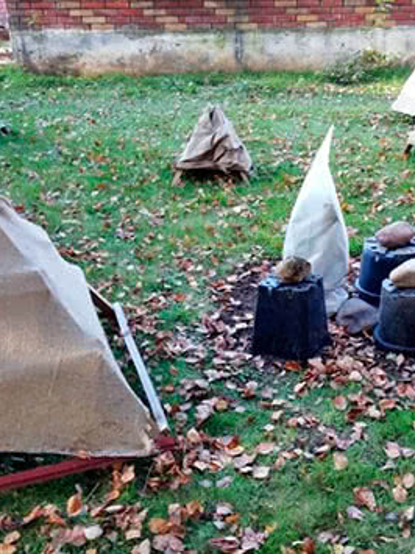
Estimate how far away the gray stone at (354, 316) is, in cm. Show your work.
Edge pixels: (335, 315), (378, 315)
Physical span ≈ 29.2 cm
Span in the image = 378 - 335 = 43 px
Focal length ≈ 710 px
Distance from the camera = focal length * physical span / span in the image = 710 * 29.2 / 43 = 482.1 cm
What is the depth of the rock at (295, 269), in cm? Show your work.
Edge pixels: (274, 269), (311, 269)
Physical span ≈ 22.3 cm
Span in the image = 311 - 274 = 37 px
Distance from the camera = focal length * physical span / span in the image = 710 * 22.3 / 37 = 427.9 cm
